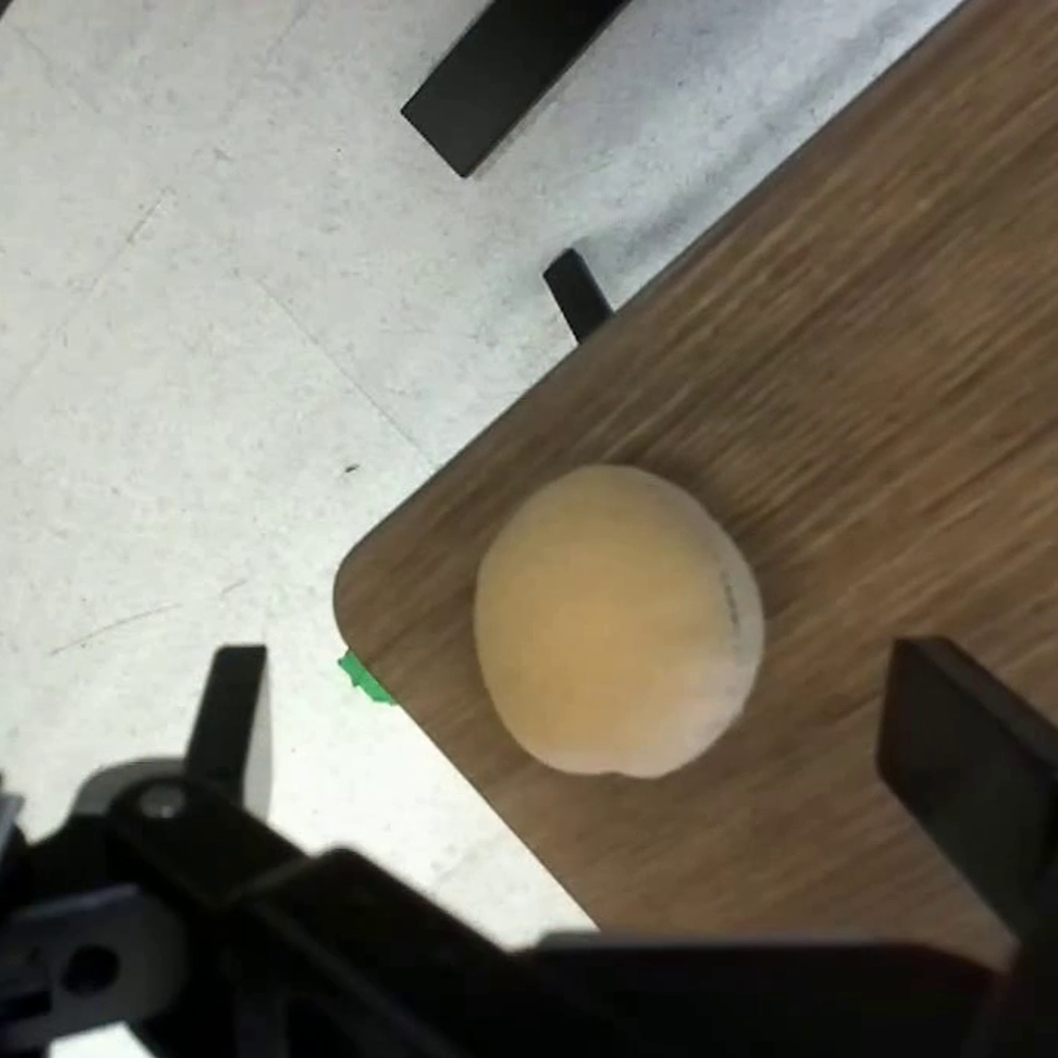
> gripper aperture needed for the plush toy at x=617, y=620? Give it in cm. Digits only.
4.7
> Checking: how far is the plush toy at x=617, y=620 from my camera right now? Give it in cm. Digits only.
17.8
